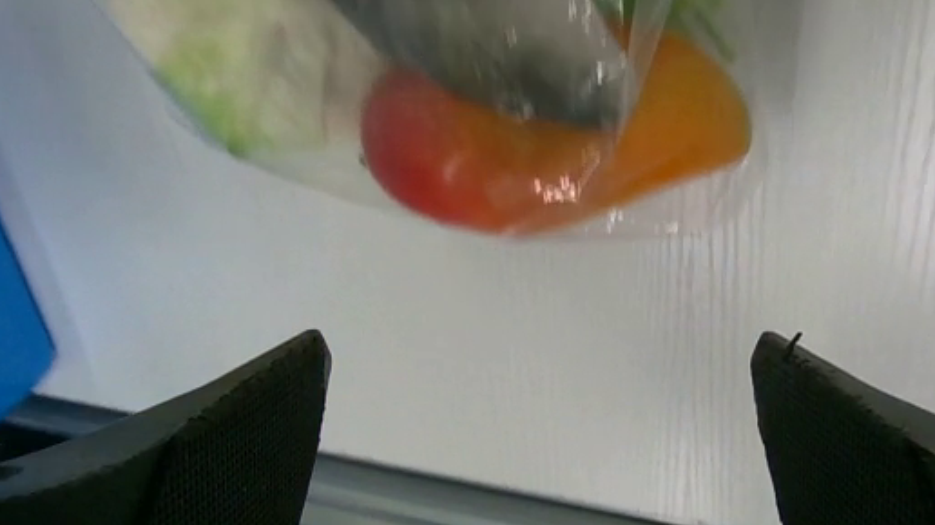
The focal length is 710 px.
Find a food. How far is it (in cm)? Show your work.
Location: (468, 165)
Edge pixels: (367, 164), (746, 114)
Size in pixels = √((746 − 367)² + (164 − 114)²) = 382 px
Actual size ≈ 11.9 cm
Distance = focal length × actual size ÷ size in pixels = 710 × 11.9 ÷ 382 = 22.1 cm
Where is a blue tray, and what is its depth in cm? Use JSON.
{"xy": [0, 344], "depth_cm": 39.7}
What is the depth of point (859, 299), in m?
0.267
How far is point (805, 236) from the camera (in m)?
0.262
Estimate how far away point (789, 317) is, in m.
0.279
